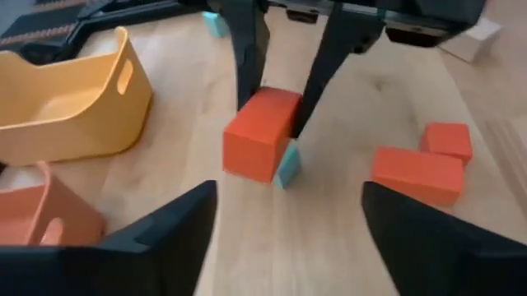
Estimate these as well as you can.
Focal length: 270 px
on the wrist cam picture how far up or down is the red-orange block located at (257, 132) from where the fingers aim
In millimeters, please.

17mm up

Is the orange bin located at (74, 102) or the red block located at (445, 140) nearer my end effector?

The red block

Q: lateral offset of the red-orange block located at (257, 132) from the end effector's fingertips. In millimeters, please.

15mm to the left

